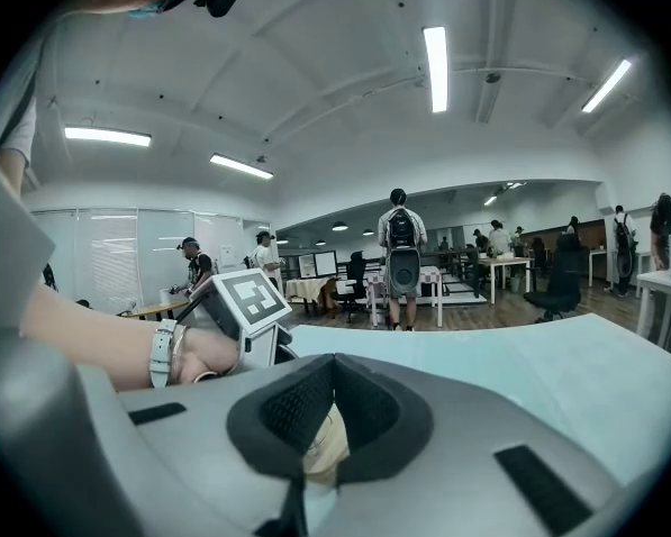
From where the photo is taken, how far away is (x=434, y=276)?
75.63 inches

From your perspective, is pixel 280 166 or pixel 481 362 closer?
pixel 481 362

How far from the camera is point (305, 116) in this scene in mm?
2486

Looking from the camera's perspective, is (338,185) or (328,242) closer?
(338,185)

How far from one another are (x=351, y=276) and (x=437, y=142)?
10.170ft

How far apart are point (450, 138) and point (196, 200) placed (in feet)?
16.844

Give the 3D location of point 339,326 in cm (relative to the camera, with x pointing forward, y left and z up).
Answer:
(257.5, -7.0, -90.7)

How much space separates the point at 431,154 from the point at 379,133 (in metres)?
1.170

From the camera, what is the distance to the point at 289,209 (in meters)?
4.368

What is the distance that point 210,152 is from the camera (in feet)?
8.678

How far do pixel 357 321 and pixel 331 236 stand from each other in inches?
146.71

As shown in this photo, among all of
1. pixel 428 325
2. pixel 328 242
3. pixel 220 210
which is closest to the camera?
pixel 428 325

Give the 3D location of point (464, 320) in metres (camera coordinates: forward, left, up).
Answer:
(1.923, -1.751, -0.701)

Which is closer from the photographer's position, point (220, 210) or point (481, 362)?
point (481, 362)

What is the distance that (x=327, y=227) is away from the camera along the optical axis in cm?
568.9

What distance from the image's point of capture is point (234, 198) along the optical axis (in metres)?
3.552

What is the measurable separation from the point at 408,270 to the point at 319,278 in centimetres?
173.2

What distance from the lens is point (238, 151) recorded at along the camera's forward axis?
293.3cm

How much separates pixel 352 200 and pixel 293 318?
2.724 m

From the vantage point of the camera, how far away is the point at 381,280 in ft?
7.376

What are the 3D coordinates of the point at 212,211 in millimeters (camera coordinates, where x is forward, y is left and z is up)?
(3102, 2623, 1231)

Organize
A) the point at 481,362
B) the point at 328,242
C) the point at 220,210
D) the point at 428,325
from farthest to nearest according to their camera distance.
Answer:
the point at 328,242 > the point at 220,210 > the point at 428,325 > the point at 481,362

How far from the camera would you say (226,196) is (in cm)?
337.5
